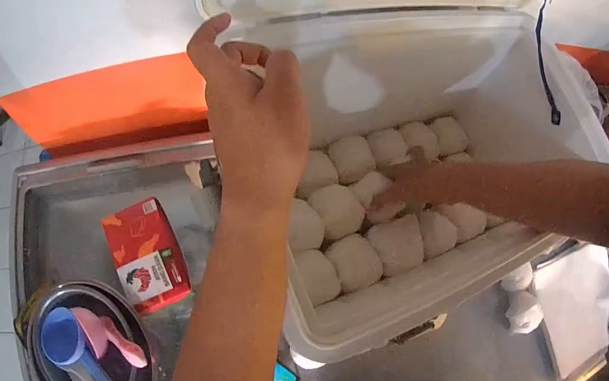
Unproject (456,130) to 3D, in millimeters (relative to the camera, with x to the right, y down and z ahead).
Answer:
(293, -115, 648)

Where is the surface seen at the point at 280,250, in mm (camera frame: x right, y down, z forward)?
(-17, 40, 240)

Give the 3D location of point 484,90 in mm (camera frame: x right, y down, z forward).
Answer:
(319, -178, 568)

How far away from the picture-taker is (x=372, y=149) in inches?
24.41

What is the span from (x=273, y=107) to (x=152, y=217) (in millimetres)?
423

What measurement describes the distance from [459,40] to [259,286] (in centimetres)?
42.9

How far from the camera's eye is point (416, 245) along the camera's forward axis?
1.648 feet

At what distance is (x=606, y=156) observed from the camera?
0.376 meters

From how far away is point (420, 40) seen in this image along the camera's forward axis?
431mm

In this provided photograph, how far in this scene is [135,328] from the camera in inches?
19.06

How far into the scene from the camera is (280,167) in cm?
22.4

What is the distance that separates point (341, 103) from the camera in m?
0.509

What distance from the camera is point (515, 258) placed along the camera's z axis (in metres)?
0.294

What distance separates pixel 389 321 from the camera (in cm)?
26.9
